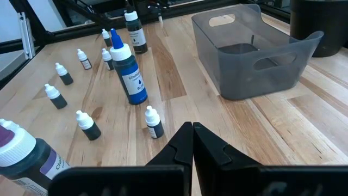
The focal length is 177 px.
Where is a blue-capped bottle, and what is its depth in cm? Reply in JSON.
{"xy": [128, 73], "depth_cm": 25.5}
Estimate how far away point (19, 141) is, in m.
0.135
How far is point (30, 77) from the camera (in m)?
0.428
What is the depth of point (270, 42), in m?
0.316
